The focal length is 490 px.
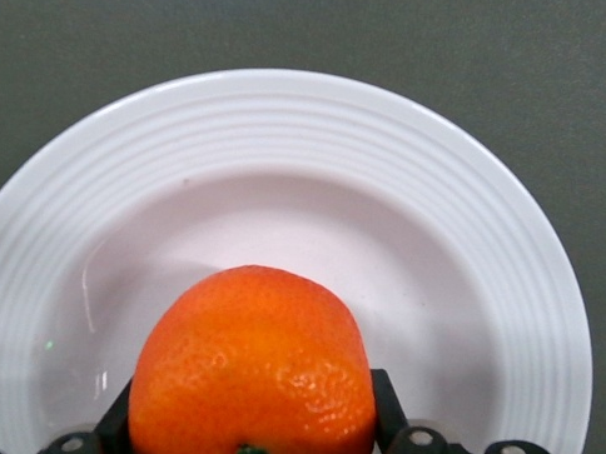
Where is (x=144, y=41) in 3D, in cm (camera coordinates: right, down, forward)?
(-5.8, -6.7, 17.4)

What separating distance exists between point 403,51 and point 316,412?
132mm

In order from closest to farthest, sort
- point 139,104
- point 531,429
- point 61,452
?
point 61,452, point 139,104, point 531,429

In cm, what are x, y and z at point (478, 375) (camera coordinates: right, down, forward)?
(6.2, 5.3, 17.3)

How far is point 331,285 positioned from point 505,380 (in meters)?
0.069

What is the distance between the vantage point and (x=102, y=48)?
17.4 cm

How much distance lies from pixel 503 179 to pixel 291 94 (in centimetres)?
7.4

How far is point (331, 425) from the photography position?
0.372 feet

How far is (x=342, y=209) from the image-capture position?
6.66 inches

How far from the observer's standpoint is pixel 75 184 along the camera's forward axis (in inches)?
5.89

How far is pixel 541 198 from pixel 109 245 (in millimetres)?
161

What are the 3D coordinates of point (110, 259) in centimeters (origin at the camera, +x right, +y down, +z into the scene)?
(-6.5, 1.1, 16.3)

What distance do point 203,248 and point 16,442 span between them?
91 millimetres

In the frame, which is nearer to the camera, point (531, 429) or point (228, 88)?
point (228, 88)

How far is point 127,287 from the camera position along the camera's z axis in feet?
0.557

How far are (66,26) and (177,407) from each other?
0.141 meters

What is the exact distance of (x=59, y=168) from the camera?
147mm

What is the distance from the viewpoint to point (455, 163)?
0.513ft

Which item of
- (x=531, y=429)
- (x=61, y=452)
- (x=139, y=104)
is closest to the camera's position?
(x=61, y=452)

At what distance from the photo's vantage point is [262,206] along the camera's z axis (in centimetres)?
17.1

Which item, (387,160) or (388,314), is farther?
(388,314)

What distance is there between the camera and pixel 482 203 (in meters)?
0.159
